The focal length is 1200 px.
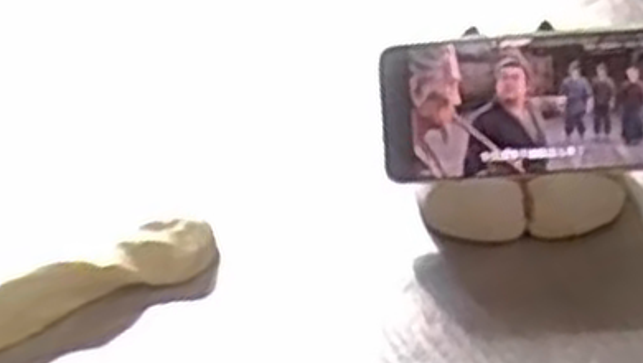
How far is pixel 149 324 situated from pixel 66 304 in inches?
1.66

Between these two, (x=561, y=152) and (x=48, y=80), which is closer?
(x=561, y=152)

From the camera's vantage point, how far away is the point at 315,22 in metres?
0.918

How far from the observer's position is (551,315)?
57.4 cm

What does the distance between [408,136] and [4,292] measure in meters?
0.216

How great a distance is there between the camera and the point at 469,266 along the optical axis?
0.608 metres

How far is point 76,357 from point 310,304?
116 millimetres

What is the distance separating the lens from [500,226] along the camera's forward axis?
612 mm

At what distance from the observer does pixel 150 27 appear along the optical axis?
0.948 metres

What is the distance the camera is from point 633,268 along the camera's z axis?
0.596 meters

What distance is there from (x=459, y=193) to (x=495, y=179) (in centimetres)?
2.0

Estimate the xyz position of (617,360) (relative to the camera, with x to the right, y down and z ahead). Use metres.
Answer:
(0.135, 0.082, 0.546)

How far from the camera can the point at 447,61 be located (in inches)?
24.12

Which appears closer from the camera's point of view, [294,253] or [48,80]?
[294,253]

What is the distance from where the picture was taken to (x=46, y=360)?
58.9cm

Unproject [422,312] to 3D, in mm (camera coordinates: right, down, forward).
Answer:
(50, 64, 585)

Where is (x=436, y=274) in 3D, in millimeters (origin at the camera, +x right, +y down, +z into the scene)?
(58, 47, 604)

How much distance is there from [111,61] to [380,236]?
364mm

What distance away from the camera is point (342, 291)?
602mm

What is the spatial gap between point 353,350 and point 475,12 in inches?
14.57
